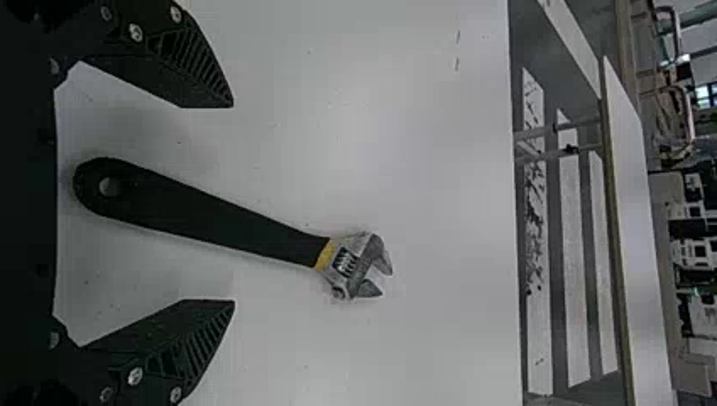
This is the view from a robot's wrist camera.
- Length of the straight line joining the spot at [509, 261] and the spot at [232, 24]? Use centimetres.
- 38.1 centimetres
- Please report the distance between the lens and the spot at [518, 208]. Use centimetres.
- 235.7 centimetres
- Is the spot at [509, 261] farther from the camera than the spot at [680, 229], or is it the other way around?
- The spot at [680, 229]
- Estimate depth: the spot at [596, 351]. Use centimetres.
- 315.6 centimetres
